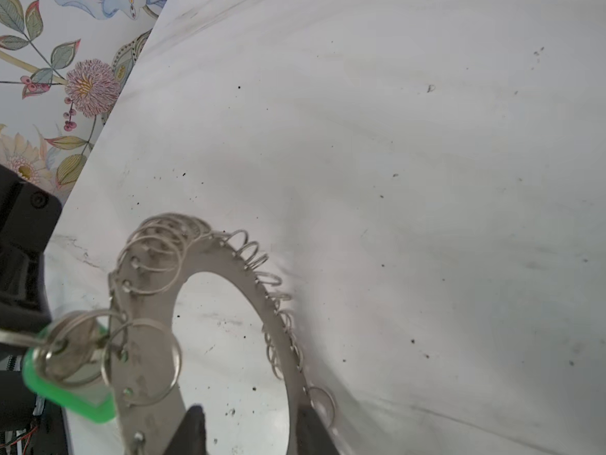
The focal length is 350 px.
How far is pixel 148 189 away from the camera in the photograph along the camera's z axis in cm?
38.5

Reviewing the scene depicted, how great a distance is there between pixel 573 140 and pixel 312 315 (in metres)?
0.149

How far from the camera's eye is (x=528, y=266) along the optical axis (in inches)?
6.67

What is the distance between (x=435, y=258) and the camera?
0.628ft

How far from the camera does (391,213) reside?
0.694 ft

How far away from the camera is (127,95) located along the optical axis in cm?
50.8

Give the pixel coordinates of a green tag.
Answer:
(66, 394)

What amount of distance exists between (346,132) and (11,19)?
0.547 m

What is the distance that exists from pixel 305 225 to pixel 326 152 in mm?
52

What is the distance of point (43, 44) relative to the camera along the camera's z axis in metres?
0.484

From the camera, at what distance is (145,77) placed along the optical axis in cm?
48.5

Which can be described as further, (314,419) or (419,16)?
(419,16)

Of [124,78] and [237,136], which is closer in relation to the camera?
[237,136]

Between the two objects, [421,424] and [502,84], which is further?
[502,84]

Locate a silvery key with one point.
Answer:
[76,356]

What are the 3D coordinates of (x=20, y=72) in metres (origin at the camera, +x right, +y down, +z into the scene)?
(-0.442, -0.227, 0.479)

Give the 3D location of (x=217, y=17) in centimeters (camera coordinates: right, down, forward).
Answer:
(-10.5, -23.5, 40.5)

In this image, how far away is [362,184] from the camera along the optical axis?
8.99 inches

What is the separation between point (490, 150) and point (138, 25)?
0.601 metres
